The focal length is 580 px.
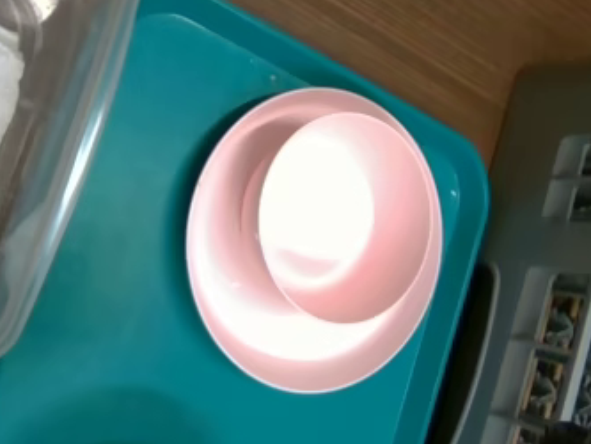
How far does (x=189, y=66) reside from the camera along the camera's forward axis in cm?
33.0

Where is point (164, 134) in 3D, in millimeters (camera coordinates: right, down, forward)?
(-75, -49, 324)

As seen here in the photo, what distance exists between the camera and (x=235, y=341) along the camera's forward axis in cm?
34.3

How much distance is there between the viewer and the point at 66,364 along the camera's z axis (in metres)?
0.30

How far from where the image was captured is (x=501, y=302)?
1.360 ft

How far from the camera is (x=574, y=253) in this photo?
385 millimetres

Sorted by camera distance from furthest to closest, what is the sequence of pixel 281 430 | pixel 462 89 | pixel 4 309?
pixel 462 89
pixel 281 430
pixel 4 309

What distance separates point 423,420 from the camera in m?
0.41

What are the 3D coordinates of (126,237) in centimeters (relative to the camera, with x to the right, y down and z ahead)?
(-9.4, 0.8, 31.5)

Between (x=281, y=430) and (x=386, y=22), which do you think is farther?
(x=386, y=22)

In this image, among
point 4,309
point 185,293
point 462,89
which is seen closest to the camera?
point 4,309

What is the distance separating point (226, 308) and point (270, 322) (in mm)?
33

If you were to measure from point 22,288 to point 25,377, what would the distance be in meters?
0.12

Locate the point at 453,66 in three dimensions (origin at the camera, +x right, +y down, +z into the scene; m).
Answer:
(0.116, -0.115, 0.438)

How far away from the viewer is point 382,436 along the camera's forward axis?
411 millimetres

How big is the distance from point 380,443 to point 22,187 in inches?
11.58

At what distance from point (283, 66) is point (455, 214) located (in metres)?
0.17

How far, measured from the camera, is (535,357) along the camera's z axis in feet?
1.26

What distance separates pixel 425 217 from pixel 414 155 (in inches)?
1.66

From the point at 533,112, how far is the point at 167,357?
1.062 ft

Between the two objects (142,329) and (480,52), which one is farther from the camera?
(480,52)

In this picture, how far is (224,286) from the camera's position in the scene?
342 millimetres

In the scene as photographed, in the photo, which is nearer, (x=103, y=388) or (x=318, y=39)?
(x=103, y=388)
